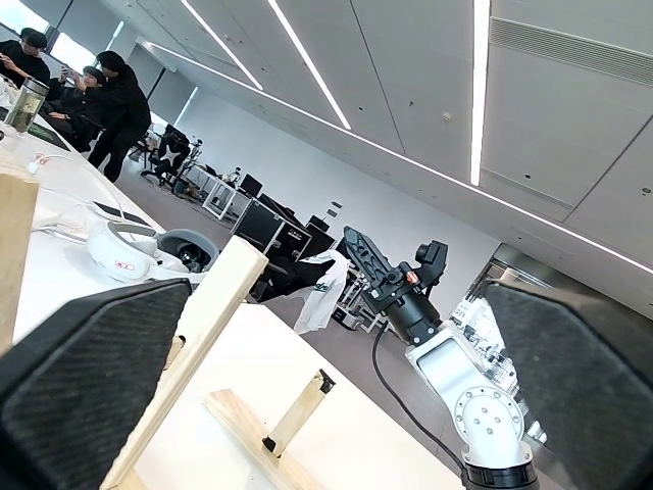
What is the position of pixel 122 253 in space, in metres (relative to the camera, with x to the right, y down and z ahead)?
(-0.374, -0.024, 0.551)

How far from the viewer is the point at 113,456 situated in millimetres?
64

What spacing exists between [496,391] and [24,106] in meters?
1.537

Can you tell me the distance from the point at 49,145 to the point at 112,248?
3.170 ft

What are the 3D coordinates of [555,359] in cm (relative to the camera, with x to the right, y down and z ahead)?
(4.7, 1.9, 6.5)

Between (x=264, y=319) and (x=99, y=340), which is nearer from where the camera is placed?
(x=99, y=340)

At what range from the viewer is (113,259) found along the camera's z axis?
0.550 meters

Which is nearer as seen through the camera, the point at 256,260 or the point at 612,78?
the point at 256,260

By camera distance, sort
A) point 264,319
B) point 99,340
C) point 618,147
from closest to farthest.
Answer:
point 99,340
point 264,319
point 618,147

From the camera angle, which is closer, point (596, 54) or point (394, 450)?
point (394, 450)

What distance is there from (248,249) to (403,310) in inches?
6.38

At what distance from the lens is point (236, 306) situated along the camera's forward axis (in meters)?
0.263

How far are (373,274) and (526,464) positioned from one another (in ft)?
0.679

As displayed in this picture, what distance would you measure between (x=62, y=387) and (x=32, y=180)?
0.120 metres

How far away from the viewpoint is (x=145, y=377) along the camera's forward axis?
0.070 metres

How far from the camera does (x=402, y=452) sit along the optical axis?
60.6cm

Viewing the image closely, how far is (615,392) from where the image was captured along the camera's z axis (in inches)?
2.14

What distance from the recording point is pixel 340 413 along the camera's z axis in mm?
600

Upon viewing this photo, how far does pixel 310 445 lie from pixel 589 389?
0.483m

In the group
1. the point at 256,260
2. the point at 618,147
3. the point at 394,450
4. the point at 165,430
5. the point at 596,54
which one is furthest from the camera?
the point at 618,147

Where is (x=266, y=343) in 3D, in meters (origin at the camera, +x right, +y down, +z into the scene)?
(-0.148, 0.170, 0.687)

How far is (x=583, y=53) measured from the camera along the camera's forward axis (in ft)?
5.889

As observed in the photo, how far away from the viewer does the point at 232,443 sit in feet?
1.244
